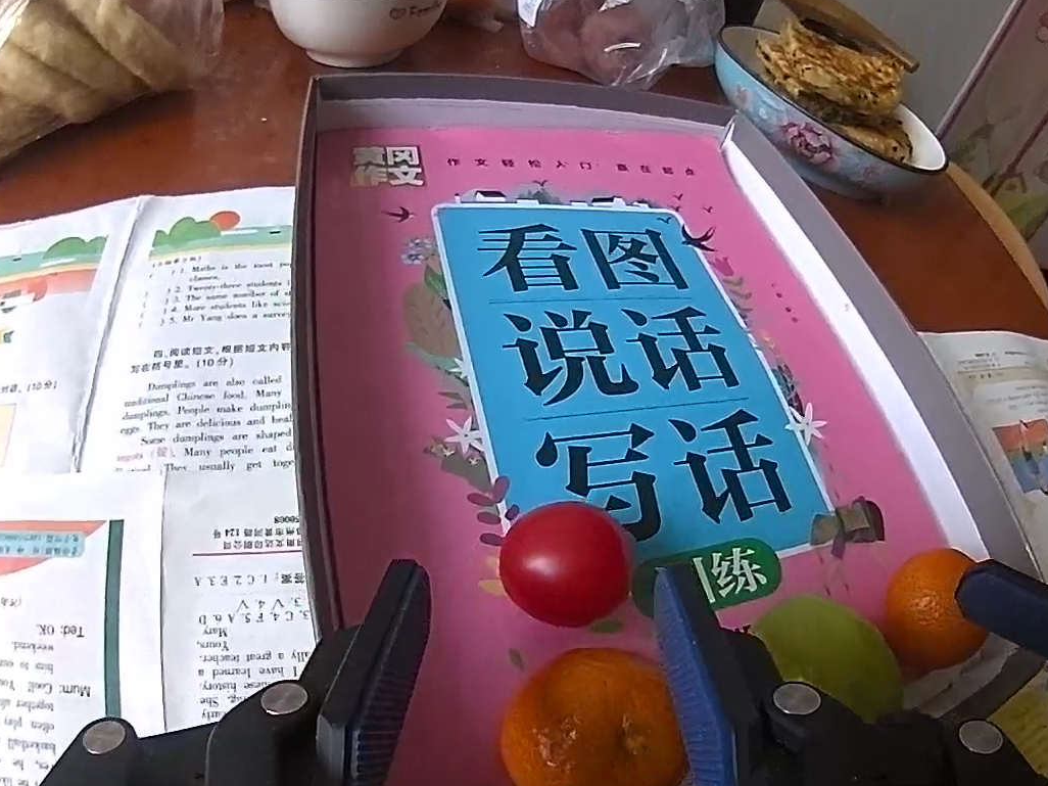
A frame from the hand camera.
Is the red tomato more than 14 millimeters in width? Answer in JSON.
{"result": true}
Depth reading at the orange (millimeters)? Answer in JSON.
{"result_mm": 113}
Please identify which of the red tomato and the white bowl is nearest the camera. Answer in JSON.
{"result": "red tomato"}
